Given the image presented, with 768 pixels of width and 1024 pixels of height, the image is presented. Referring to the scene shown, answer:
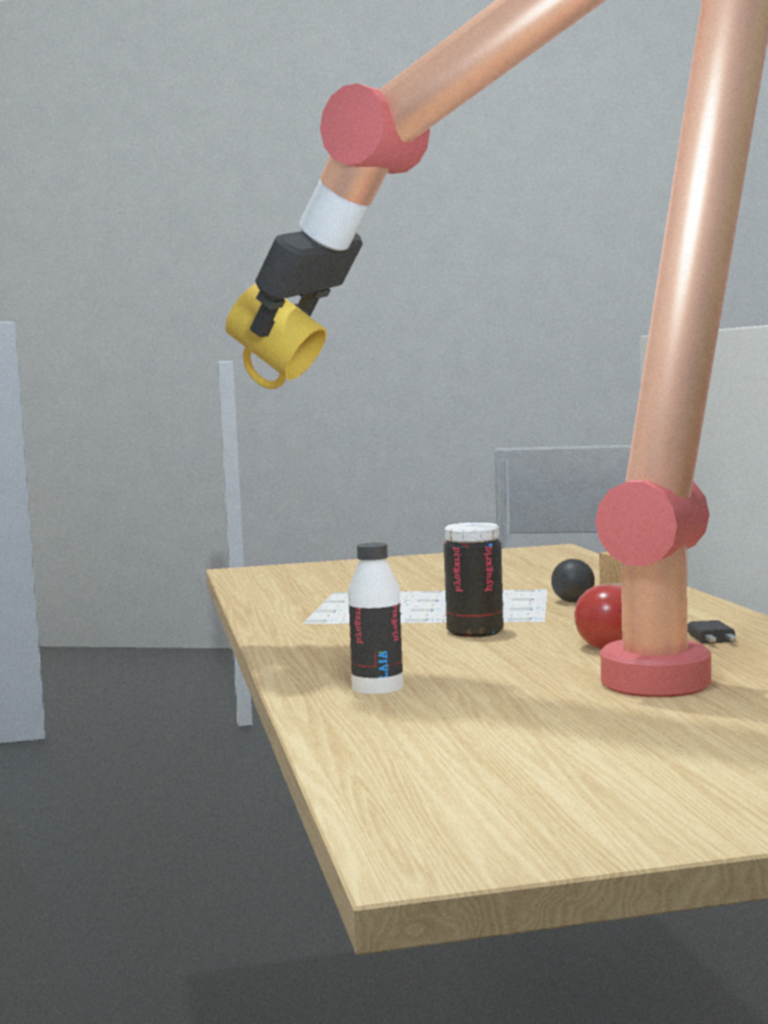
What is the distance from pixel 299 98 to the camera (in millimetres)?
4485

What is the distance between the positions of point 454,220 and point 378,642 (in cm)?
345.7

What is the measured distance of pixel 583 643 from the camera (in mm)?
1358

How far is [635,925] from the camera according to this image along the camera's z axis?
2.32 m

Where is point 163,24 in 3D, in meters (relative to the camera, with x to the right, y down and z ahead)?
(-0.815, -1.802, 4.560)

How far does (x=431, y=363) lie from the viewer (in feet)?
14.76

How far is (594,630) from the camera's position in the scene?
4.263ft

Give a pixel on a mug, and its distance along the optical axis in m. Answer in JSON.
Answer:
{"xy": [277, 340], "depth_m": 1.345}

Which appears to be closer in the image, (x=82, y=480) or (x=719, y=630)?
(x=719, y=630)

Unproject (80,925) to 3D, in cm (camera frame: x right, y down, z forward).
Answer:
(-59.3, 80.8, 241.0)

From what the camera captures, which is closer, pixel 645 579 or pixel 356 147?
pixel 645 579

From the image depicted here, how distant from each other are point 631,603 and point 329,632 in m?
0.44

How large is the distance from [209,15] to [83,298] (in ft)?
3.77

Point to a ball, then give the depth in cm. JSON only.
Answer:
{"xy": [572, 579], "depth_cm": 156.1}

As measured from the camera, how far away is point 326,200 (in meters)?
1.28

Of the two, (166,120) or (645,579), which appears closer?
(645,579)

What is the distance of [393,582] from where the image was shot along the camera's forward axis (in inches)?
46.65

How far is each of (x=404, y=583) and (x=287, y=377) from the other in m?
0.50

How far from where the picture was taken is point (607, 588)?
131.2cm
